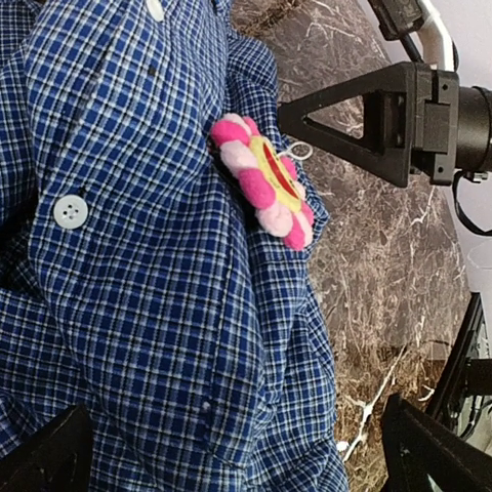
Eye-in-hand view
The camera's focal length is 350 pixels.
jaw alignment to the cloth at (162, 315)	left by 0.022 meters, then up by 0.019 meters
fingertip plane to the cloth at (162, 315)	0.031 meters
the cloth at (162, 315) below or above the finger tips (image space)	above
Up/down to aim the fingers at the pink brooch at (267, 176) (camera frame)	up
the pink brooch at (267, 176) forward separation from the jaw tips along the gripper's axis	0.078 meters
